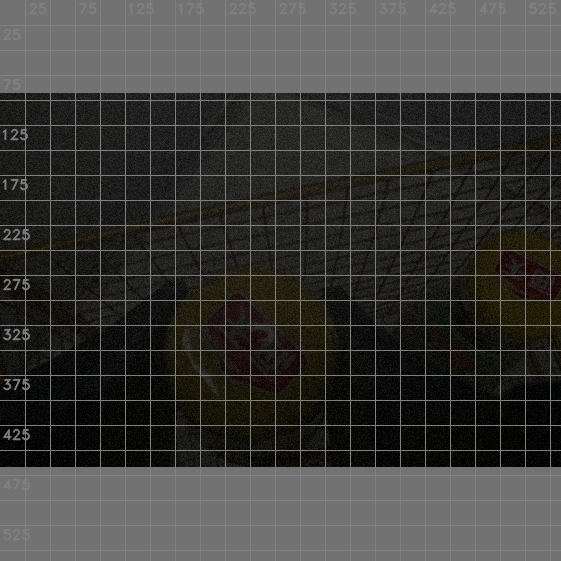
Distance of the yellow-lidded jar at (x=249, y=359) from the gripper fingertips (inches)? 2.0 inches.
